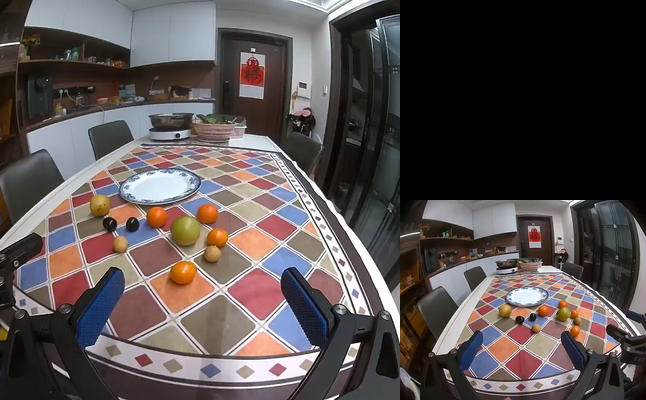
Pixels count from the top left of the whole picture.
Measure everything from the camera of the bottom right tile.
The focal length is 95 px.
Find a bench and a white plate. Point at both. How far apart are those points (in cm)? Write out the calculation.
Bench: at (473, 295), depth ≈ 56.8 cm
White plate: at (527, 296), depth ≈ 48.8 cm
Difference in the image plane ≈ 34.4 cm
Depth difference = 56.8 - 48.8 = 8.0 cm
Distance = sqrt(difference in the image plane^2 + depth difference^2) = sqrt(34.4^2 + 8.0^2) = 35.3 cm
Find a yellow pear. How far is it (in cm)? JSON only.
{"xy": [505, 311], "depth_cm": 33.6}
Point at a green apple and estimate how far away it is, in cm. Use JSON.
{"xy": [563, 314], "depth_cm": 29.2}
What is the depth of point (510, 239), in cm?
192.8
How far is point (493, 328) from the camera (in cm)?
31.0
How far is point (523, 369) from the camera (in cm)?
18.5
